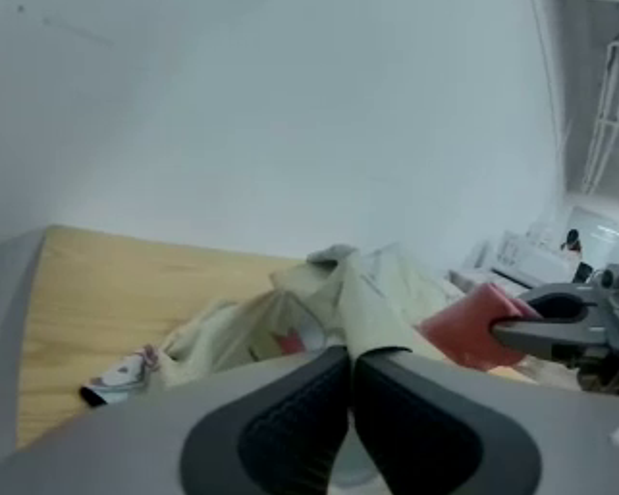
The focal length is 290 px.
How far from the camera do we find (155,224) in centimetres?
43.8

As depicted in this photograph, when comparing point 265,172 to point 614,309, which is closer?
point 614,309

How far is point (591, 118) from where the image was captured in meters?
2.268

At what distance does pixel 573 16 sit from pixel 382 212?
2.621 m

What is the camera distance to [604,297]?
18.3cm

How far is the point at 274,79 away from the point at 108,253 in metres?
0.363

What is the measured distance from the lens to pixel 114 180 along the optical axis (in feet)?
1.230

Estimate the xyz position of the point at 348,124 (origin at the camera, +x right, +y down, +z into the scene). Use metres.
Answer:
(0.077, -0.259, 0.570)

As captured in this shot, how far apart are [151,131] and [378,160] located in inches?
19.66

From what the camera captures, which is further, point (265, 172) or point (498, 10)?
point (498, 10)

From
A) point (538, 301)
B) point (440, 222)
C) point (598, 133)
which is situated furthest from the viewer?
point (598, 133)

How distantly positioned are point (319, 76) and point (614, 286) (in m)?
0.535

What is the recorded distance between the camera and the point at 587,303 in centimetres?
19.7

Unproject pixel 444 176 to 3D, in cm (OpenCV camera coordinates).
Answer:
(46.0, -23.9, 90.2)

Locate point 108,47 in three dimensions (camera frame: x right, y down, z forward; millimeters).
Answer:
(-268, -243, 288)

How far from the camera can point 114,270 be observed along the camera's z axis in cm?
32.5

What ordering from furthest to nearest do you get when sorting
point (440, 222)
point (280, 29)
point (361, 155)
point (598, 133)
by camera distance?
1. point (598, 133)
2. point (440, 222)
3. point (361, 155)
4. point (280, 29)

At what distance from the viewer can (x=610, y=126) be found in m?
1.951

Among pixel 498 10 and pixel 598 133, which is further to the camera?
pixel 598 133

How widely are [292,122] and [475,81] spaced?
2.450ft

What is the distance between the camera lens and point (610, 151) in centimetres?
235.1

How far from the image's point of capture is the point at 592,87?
198.9cm

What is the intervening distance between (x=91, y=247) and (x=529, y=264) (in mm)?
1695
